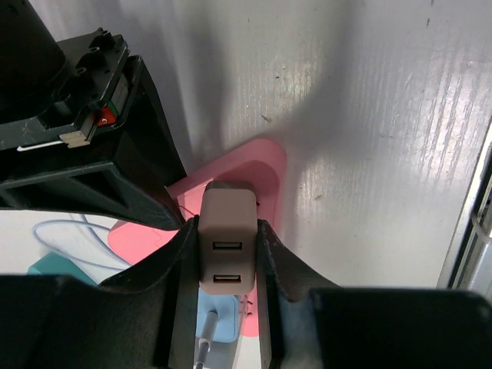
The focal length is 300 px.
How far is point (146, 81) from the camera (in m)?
0.17
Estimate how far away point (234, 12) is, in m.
0.16
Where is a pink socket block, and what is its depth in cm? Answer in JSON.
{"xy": [257, 163], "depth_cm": 15.9}
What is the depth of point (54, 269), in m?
0.33
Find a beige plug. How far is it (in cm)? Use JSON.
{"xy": [227, 224], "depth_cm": 13.0}
